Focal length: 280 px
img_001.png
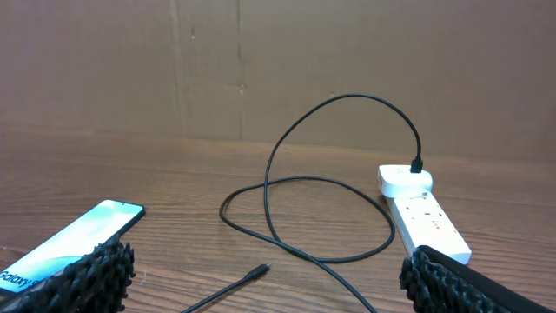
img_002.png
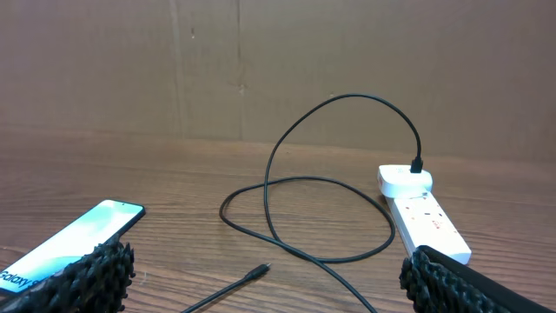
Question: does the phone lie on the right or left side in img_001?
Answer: Left

